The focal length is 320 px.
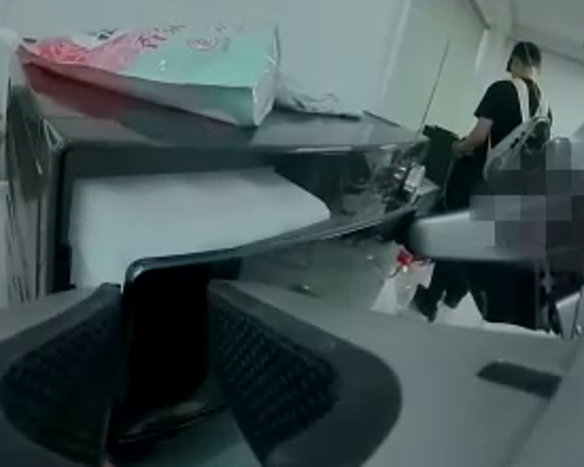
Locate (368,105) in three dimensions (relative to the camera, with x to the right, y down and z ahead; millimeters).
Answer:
(516, -766, 2024)

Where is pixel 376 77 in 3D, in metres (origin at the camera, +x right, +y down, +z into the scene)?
(0.578, -0.912, 1.944)

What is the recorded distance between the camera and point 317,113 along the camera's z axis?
0.424 m

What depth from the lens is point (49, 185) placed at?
5.11 inches

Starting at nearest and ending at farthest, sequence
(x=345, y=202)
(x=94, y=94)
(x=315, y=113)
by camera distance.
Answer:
(x=94, y=94)
(x=345, y=202)
(x=315, y=113)

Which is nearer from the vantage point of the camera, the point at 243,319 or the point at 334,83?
the point at 243,319

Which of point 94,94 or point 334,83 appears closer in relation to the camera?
point 94,94

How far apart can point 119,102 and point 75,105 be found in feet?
0.137

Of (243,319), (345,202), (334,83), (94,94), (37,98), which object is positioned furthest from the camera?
(334,83)

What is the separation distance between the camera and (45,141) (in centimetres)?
12.5

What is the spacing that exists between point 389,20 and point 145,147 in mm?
2119

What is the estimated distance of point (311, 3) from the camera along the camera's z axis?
1175mm

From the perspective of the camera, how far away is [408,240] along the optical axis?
0.230 m

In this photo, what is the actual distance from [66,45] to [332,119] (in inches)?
13.12

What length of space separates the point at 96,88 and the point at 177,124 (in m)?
0.085

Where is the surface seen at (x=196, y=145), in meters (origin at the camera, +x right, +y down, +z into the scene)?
(-0.055, -0.051, 0.182)

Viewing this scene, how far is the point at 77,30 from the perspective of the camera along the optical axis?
57.8 centimetres

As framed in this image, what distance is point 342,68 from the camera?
1.607 m

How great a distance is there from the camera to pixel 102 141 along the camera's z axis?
138 mm

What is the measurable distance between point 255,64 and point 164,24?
800 millimetres

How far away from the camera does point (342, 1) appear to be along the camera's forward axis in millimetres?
1331

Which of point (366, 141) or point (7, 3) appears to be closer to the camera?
point (366, 141)

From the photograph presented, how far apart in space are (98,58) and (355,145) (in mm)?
244
